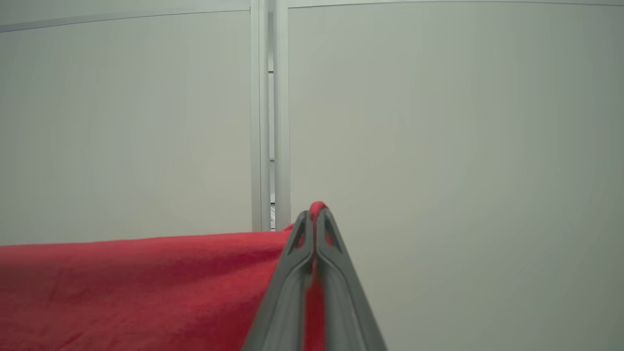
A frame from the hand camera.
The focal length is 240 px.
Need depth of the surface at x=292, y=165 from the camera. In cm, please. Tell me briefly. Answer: I'd estimate 48.7 centimeters.
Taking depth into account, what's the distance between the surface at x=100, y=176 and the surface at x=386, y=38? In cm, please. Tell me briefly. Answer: Looks like 65.1 centimeters.
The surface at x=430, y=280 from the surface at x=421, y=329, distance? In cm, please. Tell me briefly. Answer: My estimate is 9.2 centimeters.
